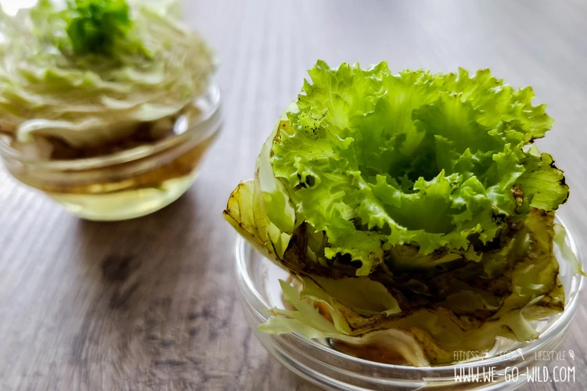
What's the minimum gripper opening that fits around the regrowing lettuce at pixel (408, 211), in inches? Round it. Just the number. 4
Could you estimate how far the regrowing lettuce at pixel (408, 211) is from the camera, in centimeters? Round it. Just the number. 18
